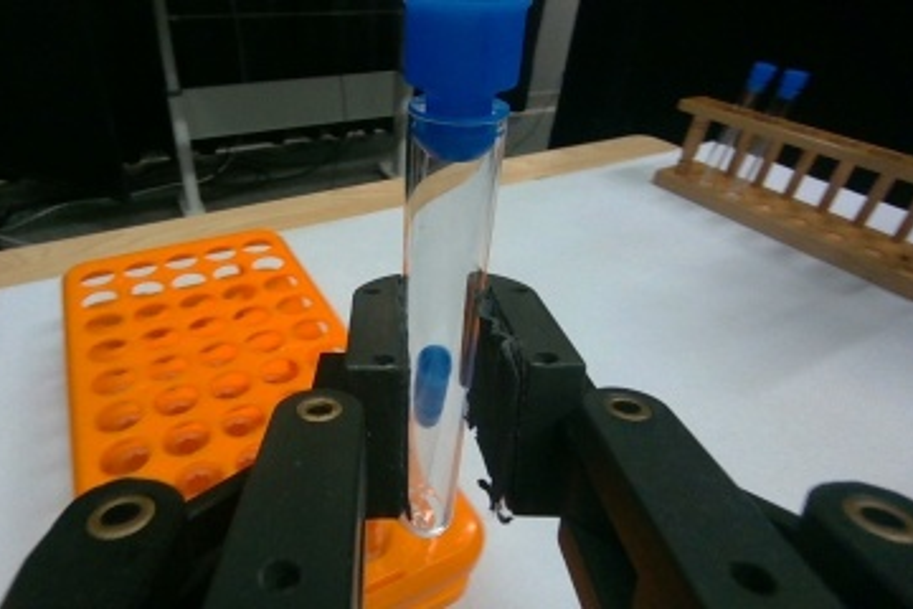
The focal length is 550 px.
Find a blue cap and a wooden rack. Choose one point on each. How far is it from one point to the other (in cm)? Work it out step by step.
Blue cap: at (762, 69), depth ~ 47.5 cm
Wooden rack: at (876, 252), depth ~ 44.1 cm
Offset across the image ~ 17.6 cm
Depth offset = 47.5 - 44.1 = 3.4 cm
Straight-line distance = sqrt(offset across the image**2 + depth offset**2) = sqrt(17.6**2 + 3.4**2) = 17.9 cm
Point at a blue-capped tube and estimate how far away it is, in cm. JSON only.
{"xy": [465, 31], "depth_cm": 5.8}
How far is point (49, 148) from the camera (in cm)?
158.2
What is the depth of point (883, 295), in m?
0.413
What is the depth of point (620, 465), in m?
0.061
